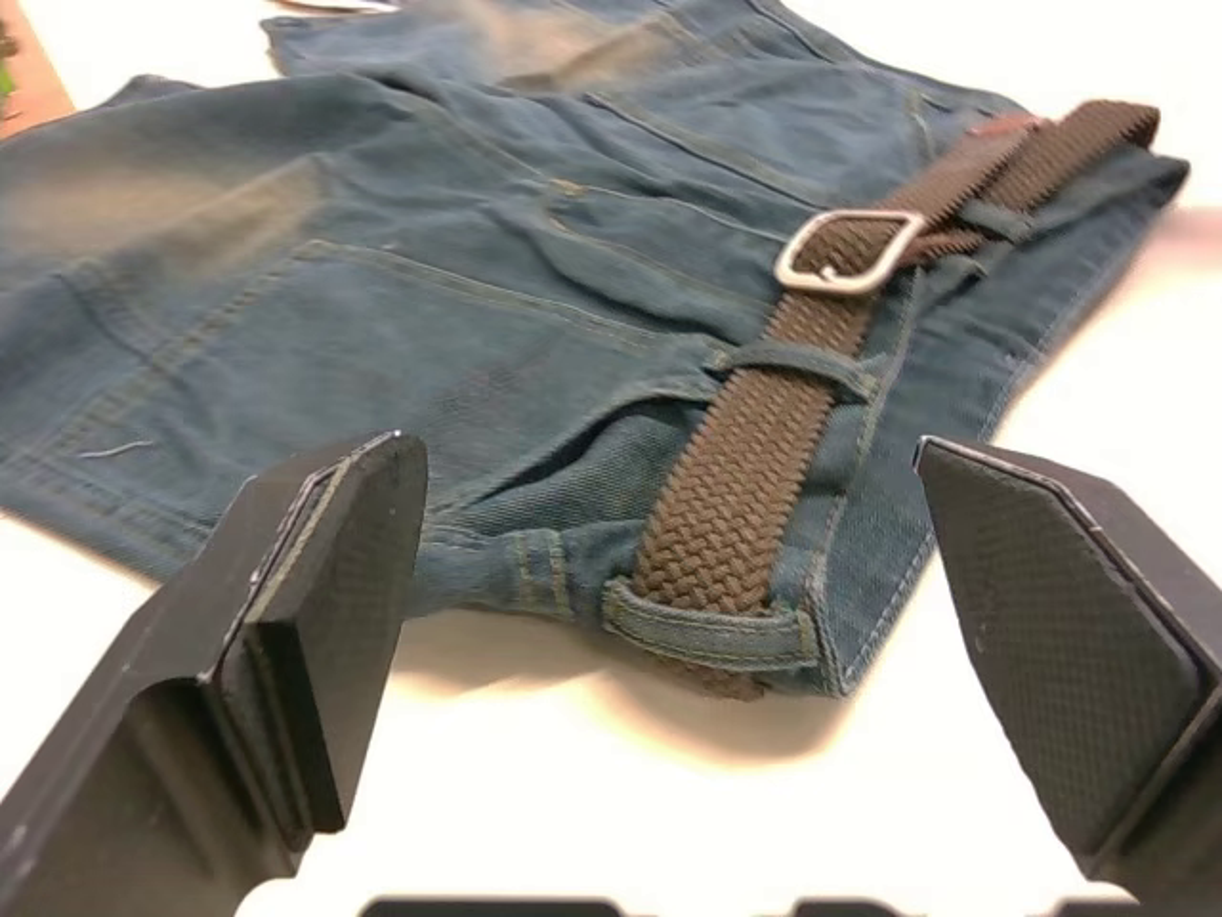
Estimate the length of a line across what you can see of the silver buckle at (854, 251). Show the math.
Real span ≈ 4.3 cm
Endpoints: (784, 249), (902, 253)
Span in pixels = √((902 - 784)² + (253 - 249)²) = 118 px
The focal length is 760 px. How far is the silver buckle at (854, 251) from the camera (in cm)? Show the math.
Depth = focal length × real span / span in pixels = 760 × 4.3 / 118 = 27.7 cm
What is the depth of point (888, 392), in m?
0.239
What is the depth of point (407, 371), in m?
0.271
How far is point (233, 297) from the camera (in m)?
0.307
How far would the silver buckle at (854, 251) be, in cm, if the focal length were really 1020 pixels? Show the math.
Depth = focal length × real span / span in pixels = 1020 × 4.3 / 118 = 37.2 cm
